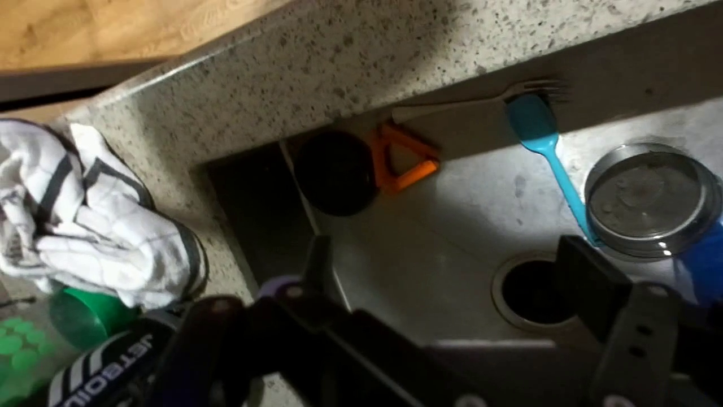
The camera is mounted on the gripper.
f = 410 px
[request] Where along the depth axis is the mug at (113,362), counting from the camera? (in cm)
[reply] 37 cm
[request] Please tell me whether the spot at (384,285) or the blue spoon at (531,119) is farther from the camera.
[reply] the spot at (384,285)
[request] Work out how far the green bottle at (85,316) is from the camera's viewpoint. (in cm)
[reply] 45 cm
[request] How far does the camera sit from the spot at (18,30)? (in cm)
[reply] 168 cm
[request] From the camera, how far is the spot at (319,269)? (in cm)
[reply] 13 cm
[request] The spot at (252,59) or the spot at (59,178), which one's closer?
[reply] the spot at (252,59)
